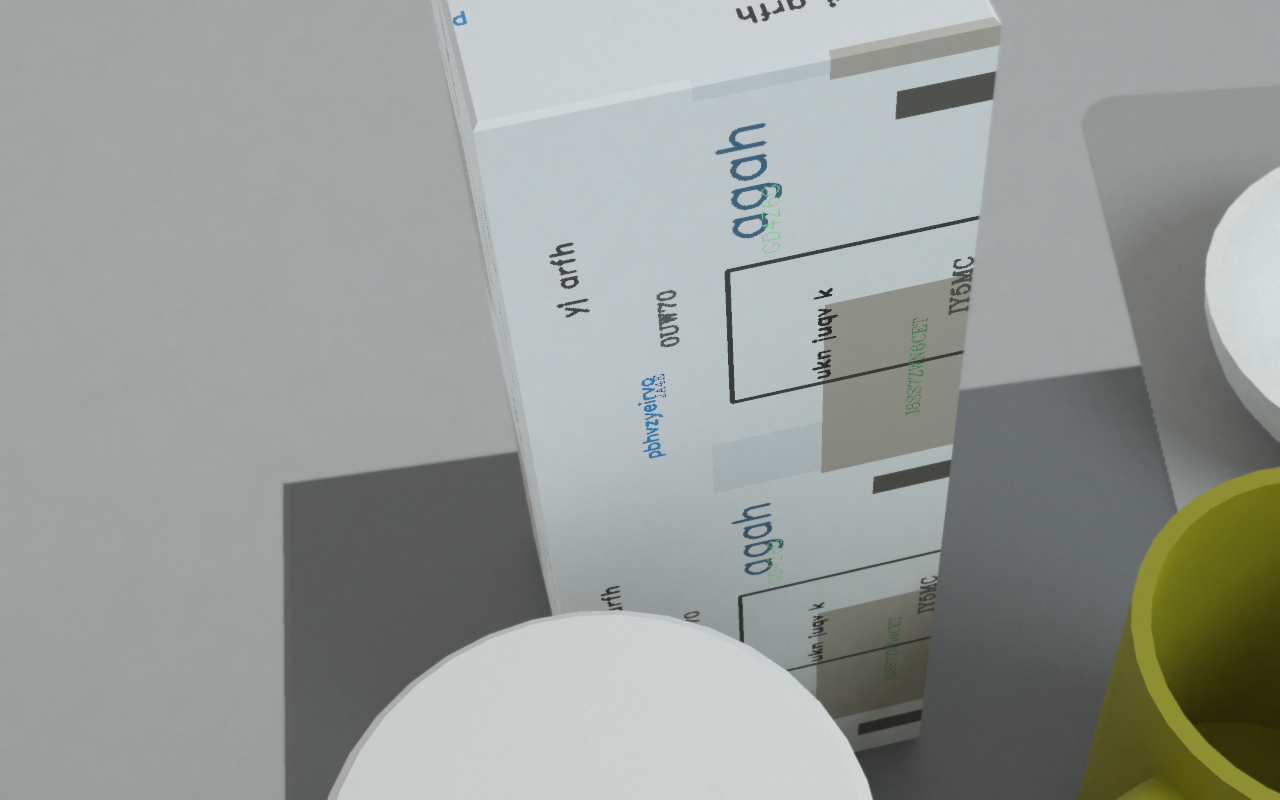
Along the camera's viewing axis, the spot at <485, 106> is 0.7 feet out.
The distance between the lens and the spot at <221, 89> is 6.2 feet.
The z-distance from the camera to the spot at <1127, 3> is 6.2 feet.
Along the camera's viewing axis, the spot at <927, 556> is 1.0 feet out.
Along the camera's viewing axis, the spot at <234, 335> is 5.6 feet out.
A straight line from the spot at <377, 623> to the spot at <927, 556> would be 0.4 feet long.
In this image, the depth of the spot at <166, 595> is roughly 5.0 feet.
